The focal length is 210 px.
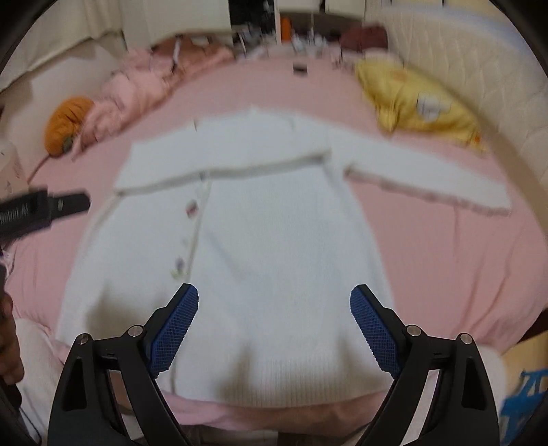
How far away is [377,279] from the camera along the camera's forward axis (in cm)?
21.2

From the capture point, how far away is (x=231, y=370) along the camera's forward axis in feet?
0.586

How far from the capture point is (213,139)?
0.425 m

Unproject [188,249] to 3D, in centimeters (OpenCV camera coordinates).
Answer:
(-11.3, 2.6, 26.6)

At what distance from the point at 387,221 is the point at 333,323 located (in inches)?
6.87

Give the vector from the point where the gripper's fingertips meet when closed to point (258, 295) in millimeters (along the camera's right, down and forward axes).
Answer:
(-17, 37, 97)

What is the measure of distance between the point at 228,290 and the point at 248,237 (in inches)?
2.92

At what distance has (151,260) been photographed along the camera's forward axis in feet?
0.851

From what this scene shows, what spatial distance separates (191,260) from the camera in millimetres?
256

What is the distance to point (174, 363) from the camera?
0.180 m

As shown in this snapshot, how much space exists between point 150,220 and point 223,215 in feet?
0.421

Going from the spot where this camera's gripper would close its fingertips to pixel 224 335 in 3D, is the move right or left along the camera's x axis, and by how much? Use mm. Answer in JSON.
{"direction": "left", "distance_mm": 53}

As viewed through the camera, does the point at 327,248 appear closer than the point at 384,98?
Yes

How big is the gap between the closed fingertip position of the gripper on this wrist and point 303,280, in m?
0.111

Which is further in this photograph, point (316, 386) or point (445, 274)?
point (445, 274)

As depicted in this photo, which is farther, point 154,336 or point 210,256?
point 210,256

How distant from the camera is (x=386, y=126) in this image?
1.373ft

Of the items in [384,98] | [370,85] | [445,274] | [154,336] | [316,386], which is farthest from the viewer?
[370,85]

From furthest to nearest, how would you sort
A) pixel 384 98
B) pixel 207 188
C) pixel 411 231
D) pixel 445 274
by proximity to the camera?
pixel 384 98, pixel 207 188, pixel 411 231, pixel 445 274

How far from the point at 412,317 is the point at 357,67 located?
987 millimetres

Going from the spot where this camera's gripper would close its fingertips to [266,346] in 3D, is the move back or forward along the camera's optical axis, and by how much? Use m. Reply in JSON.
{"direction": "forward", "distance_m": 0.064}

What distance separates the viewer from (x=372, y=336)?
81 millimetres

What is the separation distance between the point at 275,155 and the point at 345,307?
0.283 metres

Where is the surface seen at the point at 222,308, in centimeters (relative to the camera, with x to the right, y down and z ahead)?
(-5.6, 8.7, 22.0)

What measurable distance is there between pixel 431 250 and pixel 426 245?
11 mm

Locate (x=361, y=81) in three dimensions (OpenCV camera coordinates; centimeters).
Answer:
(36.5, -60.8, 65.1)

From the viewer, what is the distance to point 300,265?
0.245m
